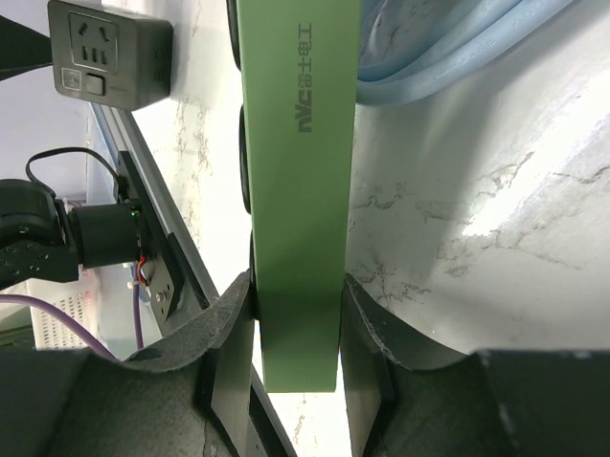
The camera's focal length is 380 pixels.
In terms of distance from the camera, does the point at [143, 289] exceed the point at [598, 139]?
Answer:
Yes.
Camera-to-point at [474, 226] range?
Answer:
Roughly 11.9 cm from the viewpoint.
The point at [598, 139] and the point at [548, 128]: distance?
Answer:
I get 1.2 cm.
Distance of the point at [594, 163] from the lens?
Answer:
It's about 9.3 cm away.
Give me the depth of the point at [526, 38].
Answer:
Depth: 10.1 cm.
